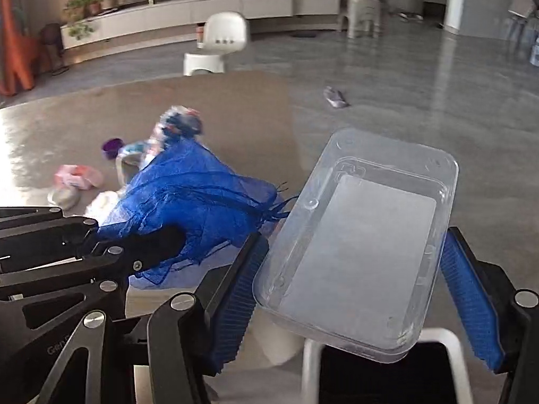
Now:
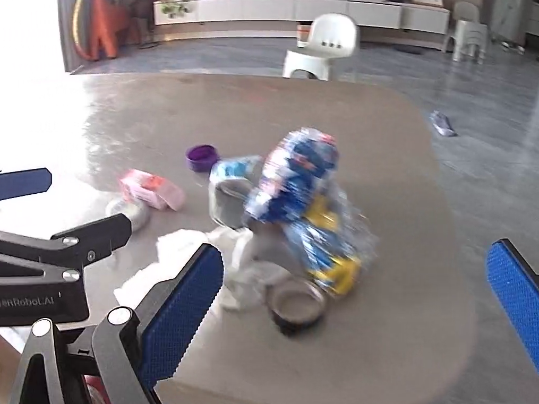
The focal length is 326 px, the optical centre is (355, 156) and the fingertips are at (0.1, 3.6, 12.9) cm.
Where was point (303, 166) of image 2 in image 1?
[173, 131]
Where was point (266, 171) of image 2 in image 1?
[150, 140]
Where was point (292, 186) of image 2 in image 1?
[167, 146]
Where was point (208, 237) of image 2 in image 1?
[118, 194]
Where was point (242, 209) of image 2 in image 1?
[138, 170]
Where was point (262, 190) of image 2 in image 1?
[148, 153]
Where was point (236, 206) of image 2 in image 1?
[135, 171]
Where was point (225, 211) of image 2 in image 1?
[128, 176]
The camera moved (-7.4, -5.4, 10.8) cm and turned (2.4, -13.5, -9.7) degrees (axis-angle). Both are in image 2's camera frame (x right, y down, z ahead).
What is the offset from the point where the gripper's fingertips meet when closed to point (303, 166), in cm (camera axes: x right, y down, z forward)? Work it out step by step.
In image 1: (173, 131)
Lens distortion: too large to triangulate
Depth ≈ 29.8 cm
Right of the camera = (x - centre x) · depth / focal length = (303 - 355) · 29.8 / 326 = -4.8 cm
Down from the camera = (y - centre y) · depth / focal length = (166 - 156) · 29.8 / 326 = 0.9 cm
From the fingertips = (right, down, depth) - fingertips = (-4.8, 0.9, 29.8) - (0.1, 3.6, 12.9) = (-4.9, -2.7, 16.9) cm
Would the fingertips close on that exact spot? no
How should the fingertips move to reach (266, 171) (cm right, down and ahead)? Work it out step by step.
In image 1: (150, 140)
Lens distortion: too large to triangulate
Depth ≈ 30.8 cm
Right of the camera ≈ -8.6 cm
Down from the camera ≈ 1.4 cm
From the fingertips = (right, down, depth) - fingertips = (-8.6, 1.4, 30.8) - (0.1, 3.6, 12.9) = (-8.7, -2.2, 17.9) cm
Would the fingertips close on that exact spot? no
